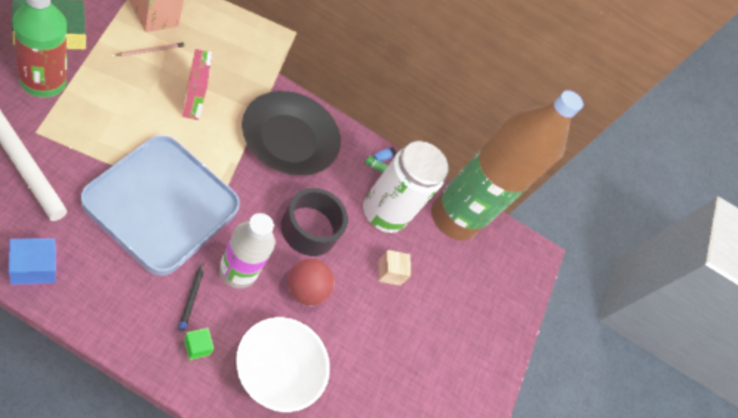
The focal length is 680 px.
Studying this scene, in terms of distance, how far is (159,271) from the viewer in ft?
2.932

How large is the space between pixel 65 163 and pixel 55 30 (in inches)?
7.31

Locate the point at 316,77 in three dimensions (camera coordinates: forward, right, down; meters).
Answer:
(1.638, -0.130, -0.316)

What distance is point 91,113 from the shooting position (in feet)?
3.238

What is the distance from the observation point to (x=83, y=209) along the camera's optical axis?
905mm

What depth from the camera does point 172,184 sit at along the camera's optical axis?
0.977 m

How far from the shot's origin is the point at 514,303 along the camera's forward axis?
1.108 meters

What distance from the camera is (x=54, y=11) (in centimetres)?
87.7

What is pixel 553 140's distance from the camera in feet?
3.048

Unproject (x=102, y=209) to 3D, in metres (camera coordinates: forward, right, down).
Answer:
(0.915, -0.374, 0.001)

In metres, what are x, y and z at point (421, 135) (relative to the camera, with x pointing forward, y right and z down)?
(1.641, 0.120, -0.174)

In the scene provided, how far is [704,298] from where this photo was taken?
1737mm

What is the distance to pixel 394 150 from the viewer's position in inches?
45.59

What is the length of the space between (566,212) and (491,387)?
1204 millimetres
